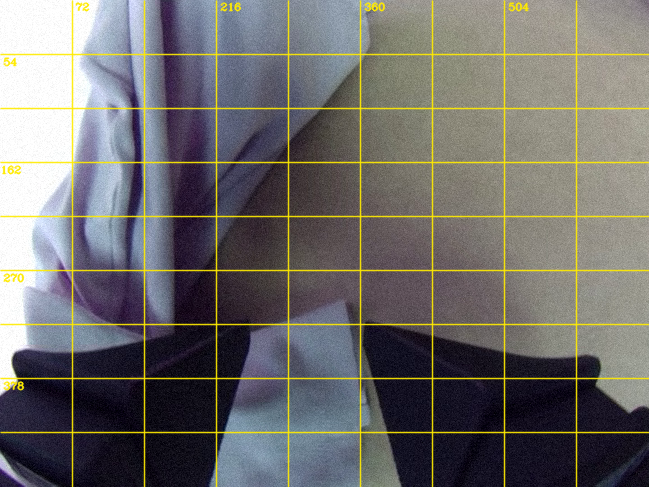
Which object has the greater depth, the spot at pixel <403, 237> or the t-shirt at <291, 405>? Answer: The spot at pixel <403, 237>.
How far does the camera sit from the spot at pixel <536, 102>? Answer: 129 millimetres.
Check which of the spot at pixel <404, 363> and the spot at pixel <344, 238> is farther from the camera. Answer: The spot at pixel <344, 238>.
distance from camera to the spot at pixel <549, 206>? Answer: 112 millimetres.
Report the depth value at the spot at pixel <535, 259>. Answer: 109 millimetres.
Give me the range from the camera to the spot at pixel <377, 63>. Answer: 186 millimetres.
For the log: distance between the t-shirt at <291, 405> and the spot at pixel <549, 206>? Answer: 141 millimetres.
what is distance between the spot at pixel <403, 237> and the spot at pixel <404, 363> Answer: 72 millimetres.
